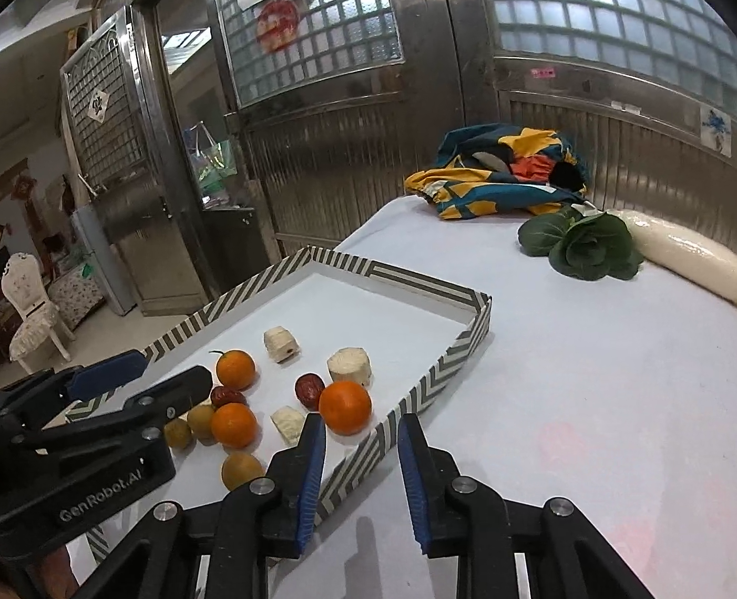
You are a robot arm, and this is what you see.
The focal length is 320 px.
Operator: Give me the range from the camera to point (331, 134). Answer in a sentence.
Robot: Point (331, 134) sits 801 millimetres from the camera.
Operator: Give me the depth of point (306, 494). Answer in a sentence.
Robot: From the viewpoint of this photo, point (306, 494) is 74 millimetres away.
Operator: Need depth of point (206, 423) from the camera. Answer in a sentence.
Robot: As far as I can tell, point (206, 423) is 195 millimetres from the camera.
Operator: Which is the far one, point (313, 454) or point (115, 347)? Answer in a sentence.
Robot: When point (313, 454) and point (115, 347) are compared by camera distance, the farther is point (115, 347).
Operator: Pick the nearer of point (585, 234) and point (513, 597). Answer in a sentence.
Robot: When point (585, 234) and point (513, 597) are compared by distance to the camera, the closer is point (513, 597).
